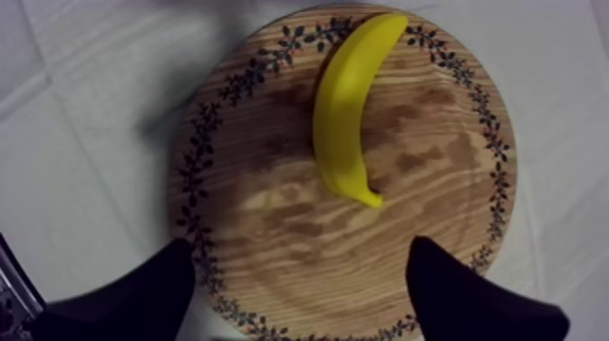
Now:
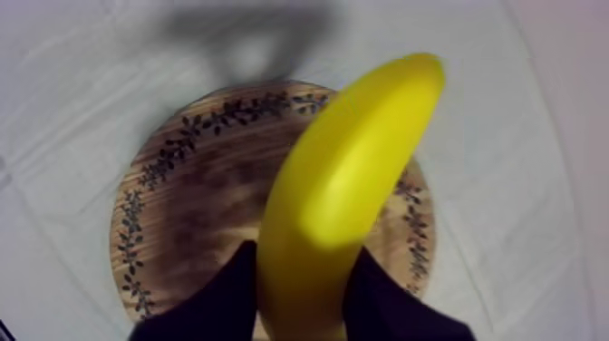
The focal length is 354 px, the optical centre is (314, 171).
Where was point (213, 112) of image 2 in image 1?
[318, 26]
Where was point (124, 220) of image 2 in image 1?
[193, 139]
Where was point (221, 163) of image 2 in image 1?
[320, 85]
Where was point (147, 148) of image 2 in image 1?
[235, 55]
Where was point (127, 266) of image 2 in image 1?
[187, 195]
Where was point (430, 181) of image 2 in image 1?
[518, 140]
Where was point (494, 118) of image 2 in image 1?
[573, 91]
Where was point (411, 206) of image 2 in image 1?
[499, 163]
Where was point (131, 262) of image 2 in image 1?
[193, 191]
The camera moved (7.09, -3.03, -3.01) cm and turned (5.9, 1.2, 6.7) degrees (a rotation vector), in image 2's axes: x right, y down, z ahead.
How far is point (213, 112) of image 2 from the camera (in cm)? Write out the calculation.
Match in image 1: (318, 26)
Lens distortion: too large to triangulate
Estimated depth ≈ 27.9 cm
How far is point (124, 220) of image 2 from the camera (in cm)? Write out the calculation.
Match in image 1: (193, 139)
Lens distortion: too large to triangulate
Estimated depth ≈ 27.0 cm
